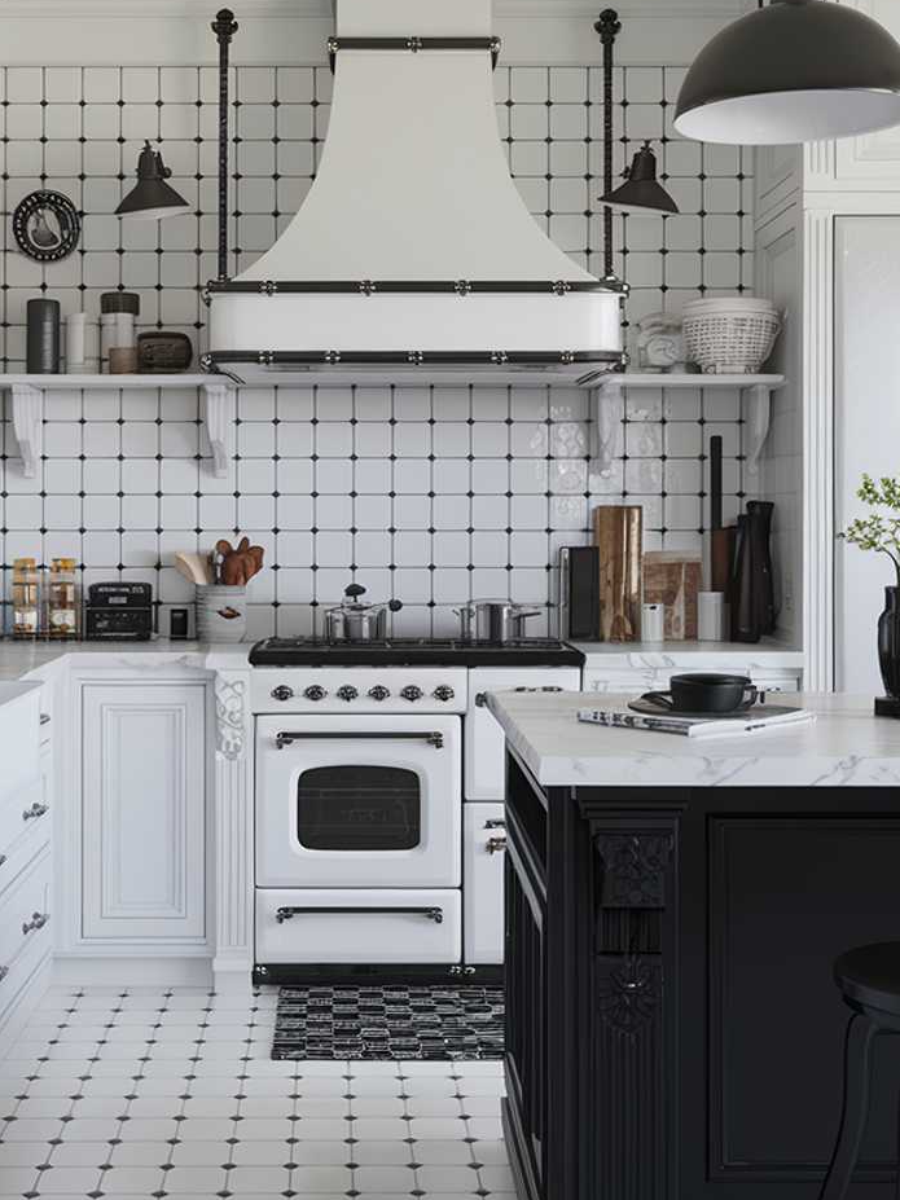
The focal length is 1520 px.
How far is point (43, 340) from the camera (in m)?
4.43
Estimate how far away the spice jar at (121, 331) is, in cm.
446.1
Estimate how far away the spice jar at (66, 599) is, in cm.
453.5
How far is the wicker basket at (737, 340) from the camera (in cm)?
423.8
